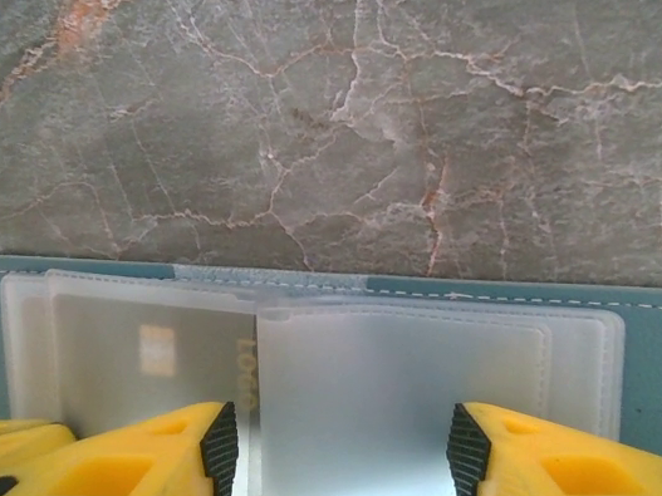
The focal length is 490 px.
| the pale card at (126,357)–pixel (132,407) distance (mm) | 13 |
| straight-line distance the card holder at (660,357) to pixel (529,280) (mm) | 25 |
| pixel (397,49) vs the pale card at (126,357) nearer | pixel (397,49) |
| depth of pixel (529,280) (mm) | 89 |
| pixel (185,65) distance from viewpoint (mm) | 100 |
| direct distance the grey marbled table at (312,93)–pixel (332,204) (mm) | 22 |
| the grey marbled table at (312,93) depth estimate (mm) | 94 |
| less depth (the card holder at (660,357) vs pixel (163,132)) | card holder at (660,357) |
